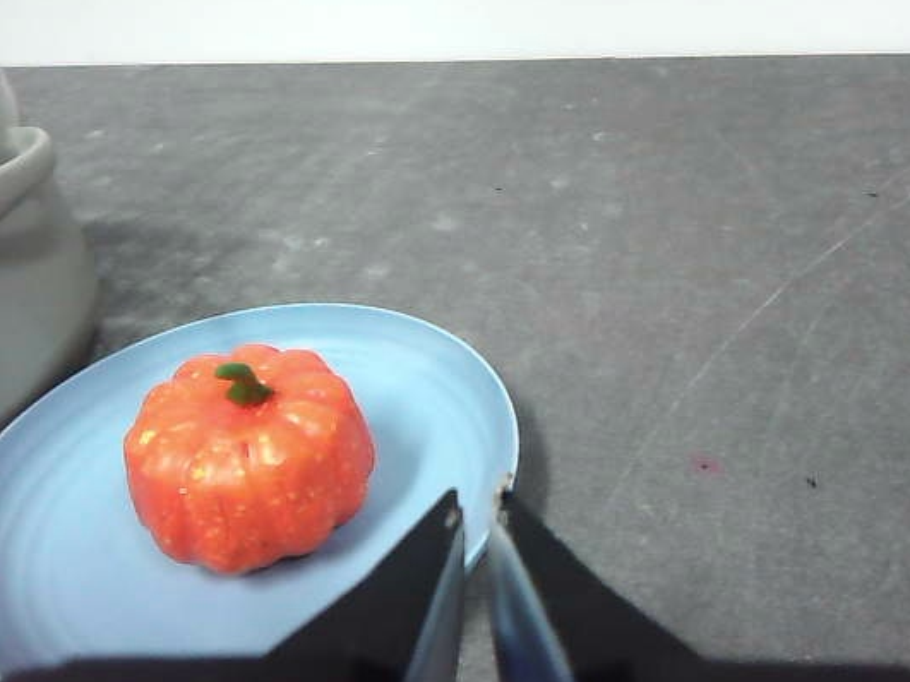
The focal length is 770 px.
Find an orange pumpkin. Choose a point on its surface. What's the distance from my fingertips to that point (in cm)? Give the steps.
Where the fingertips would meet: at (477, 508), depth ~ 13.4 cm
Orange pumpkin: at (249, 451), depth ~ 23.6 cm
Ahead = object depth - fingertip depth = 23.6 - 13.4 = 10.2 cm
Right of the fingertips ~ -7.0 cm
Down from the fingertips ~ 0.2 cm
Total distance = sqrt(ahead**2 + right**2 + down**2) = sqrt(10.2**2 + (-7.0)**2 + 0.2**2) = 12.4 cm
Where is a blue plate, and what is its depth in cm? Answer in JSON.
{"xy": [50, 574], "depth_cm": 26.6}
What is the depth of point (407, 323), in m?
0.341
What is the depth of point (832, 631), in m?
0.234
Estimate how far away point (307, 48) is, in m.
0.775
